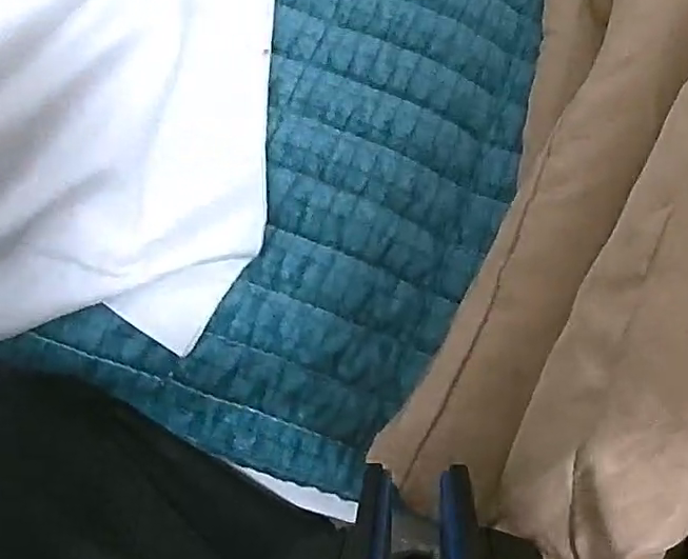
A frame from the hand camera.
**Locate the teal quilt with one point.**
[414, 120]

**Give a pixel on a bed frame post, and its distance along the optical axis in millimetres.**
can't see any bed frame post

**Work out how far the surface at [202, 298] is from the camera's viewpoint.**
200 mm

**How far apart are the surface at [430, 300] and the surface at [309, 81] in real space, point to point?**
83 mm

